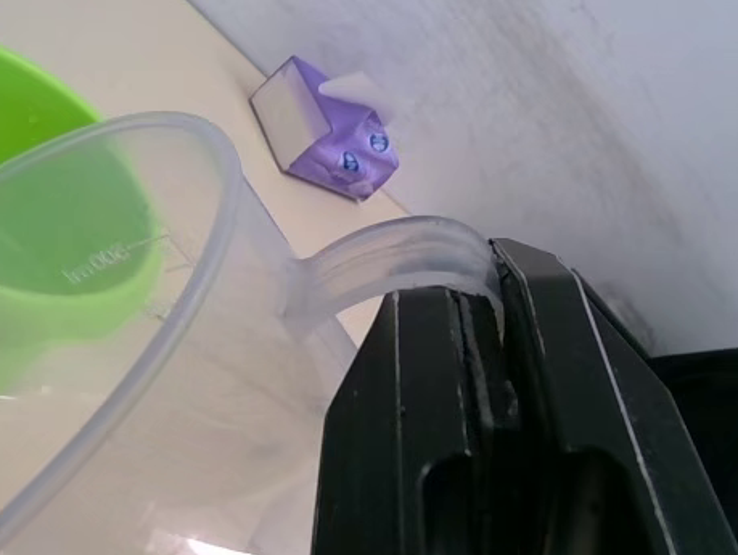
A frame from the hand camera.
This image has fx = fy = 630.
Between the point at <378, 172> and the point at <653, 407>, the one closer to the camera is the point at <653, 407>.
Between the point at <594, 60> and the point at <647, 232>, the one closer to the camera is the point at <594, 60>.
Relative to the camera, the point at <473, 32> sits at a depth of seventy-two centimetres.
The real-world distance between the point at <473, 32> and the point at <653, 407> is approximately seventy-two centimetres.
